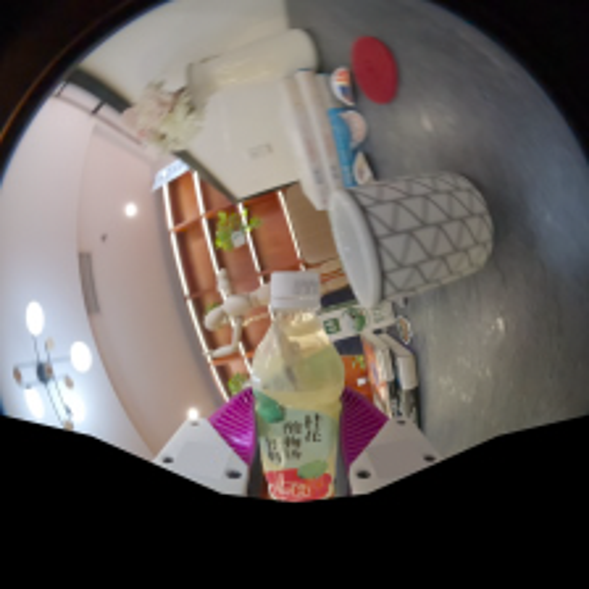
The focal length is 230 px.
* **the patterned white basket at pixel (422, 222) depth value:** 10.0 cm.
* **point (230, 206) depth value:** 221.3 cm.
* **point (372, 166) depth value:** 26.2 cm.
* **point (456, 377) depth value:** 18.7 cm.
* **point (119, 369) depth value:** 132.2 cm.
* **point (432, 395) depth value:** 25.8 cm.
